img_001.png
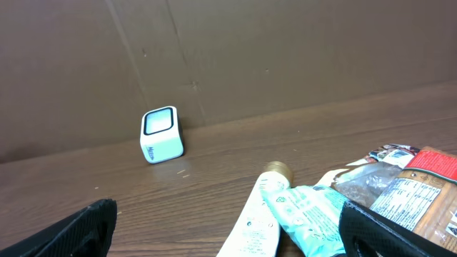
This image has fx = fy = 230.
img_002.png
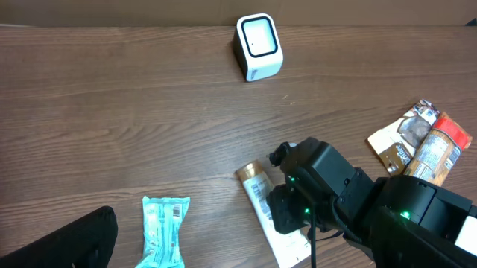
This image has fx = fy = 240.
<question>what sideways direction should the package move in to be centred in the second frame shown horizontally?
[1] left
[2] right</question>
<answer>[1] left</answer>
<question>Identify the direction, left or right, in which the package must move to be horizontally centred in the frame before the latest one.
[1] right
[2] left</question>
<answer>[2] left</answer>
